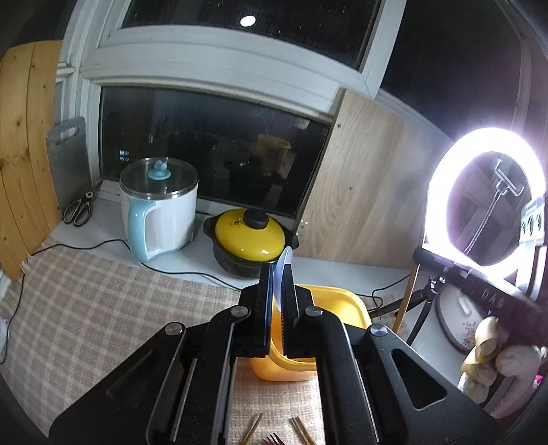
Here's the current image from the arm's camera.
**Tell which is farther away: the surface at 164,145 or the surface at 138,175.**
surface at 164,145

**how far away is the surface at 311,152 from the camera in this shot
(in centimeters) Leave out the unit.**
51.3

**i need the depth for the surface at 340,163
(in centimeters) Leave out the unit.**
42.8

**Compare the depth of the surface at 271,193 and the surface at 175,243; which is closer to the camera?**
surface at 175,243

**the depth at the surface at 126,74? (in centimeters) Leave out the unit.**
29.6

